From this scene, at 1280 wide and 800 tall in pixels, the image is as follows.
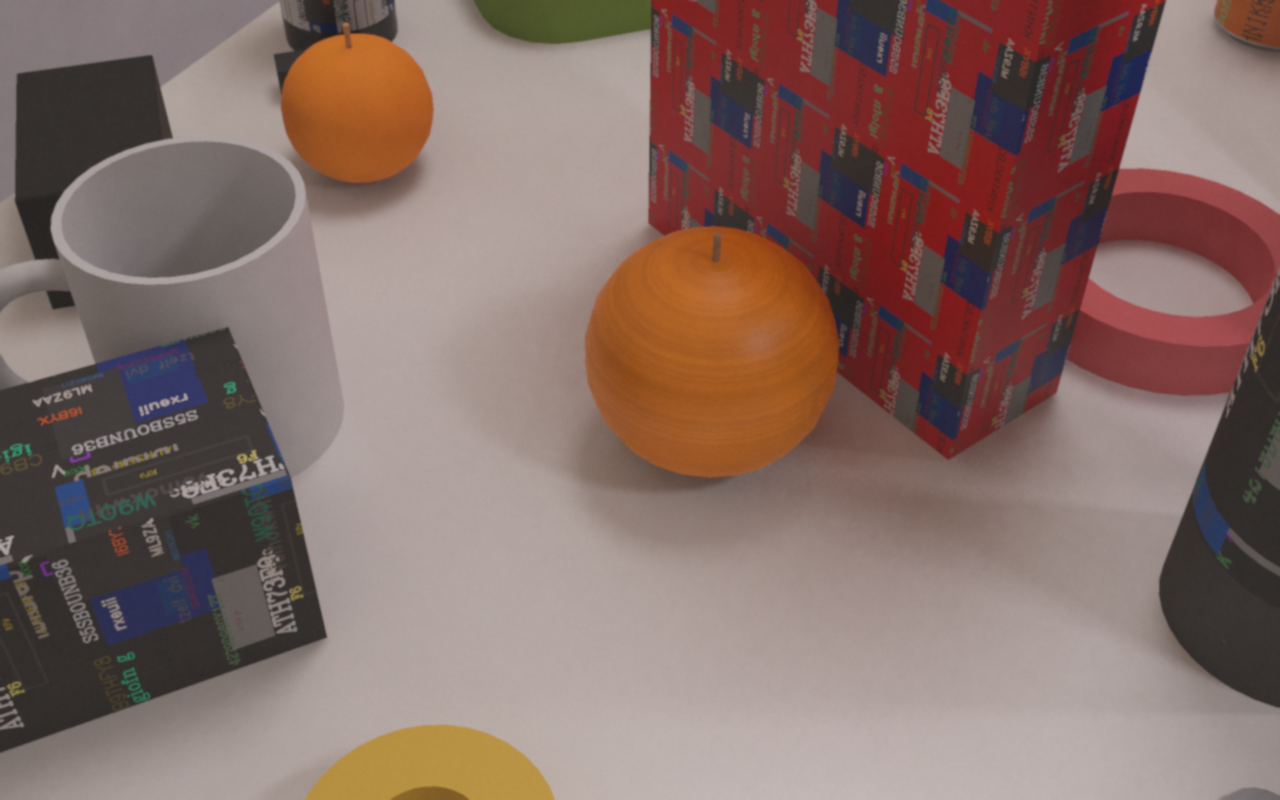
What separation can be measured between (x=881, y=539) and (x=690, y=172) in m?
0.166

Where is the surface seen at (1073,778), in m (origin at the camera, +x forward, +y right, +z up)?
(0.420, 0.123, -0.108)

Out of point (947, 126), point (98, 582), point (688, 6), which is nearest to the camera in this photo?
point (98, 582)

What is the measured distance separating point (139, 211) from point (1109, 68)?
312 millimetres

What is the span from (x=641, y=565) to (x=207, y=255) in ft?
0.618

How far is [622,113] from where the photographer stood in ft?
2.186

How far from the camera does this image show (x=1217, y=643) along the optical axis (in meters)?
0.439

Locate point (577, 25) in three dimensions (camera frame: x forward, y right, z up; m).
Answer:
(0.705, -0.030, 0.179)

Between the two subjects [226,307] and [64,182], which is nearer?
[226,307]

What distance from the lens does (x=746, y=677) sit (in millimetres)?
445

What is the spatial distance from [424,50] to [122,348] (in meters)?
0.298

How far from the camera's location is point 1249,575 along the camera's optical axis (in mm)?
416

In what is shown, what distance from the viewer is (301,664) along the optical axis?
0.447 meters

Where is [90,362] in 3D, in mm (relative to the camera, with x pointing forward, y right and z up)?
(544, -202, 14)

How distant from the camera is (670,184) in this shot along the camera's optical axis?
57.9 cm

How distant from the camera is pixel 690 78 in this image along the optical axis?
53.7 centimetres

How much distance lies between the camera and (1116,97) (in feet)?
1.444

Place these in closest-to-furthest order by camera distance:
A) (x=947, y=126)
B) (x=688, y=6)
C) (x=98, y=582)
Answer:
(x=98, y=582)
(x=947, y=126)
(x=688, y=6)

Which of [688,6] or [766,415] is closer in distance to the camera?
[766,415]

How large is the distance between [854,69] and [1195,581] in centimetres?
18.7

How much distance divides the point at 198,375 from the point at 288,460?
71 millimetres

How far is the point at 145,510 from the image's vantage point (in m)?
0.394

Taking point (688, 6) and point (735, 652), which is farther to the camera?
point (688, 6)
